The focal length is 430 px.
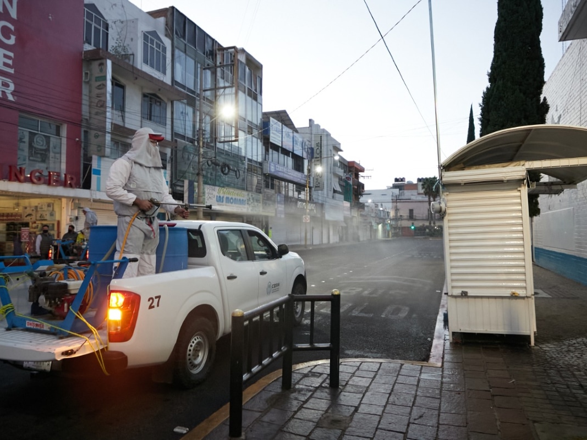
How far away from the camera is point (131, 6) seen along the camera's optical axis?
21.8m

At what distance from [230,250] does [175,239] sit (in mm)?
967

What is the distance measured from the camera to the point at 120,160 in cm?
466

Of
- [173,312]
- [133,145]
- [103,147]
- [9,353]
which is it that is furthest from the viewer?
[103,147]

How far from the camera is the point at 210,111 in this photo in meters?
28.8

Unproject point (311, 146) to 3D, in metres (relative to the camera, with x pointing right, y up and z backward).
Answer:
(1.98, 8.35, -48.74)

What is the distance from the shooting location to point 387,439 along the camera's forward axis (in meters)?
3.35

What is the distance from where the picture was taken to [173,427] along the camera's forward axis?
3.57 metres

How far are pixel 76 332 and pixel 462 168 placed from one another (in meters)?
5.74

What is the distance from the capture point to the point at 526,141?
6.44 m

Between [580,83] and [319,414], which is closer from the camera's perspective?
[319,414]

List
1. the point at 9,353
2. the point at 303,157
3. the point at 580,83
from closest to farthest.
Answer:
the point at 9,353
the point at 580,83
the point at 303,157

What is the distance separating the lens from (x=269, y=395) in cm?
420

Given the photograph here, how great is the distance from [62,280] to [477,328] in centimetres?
524

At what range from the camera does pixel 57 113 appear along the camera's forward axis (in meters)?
17.5

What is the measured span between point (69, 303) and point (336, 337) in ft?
8.65

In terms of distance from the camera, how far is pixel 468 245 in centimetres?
616

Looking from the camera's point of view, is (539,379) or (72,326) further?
(539,379)

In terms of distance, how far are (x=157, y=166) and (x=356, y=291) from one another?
8068 mm

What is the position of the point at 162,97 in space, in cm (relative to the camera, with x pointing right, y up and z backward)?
(-723, 673, -2366)

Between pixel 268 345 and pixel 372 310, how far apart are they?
5438 mm

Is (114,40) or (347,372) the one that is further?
(114,40)

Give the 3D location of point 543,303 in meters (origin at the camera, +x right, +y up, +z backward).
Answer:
(5.53, -1.84, -9.58)
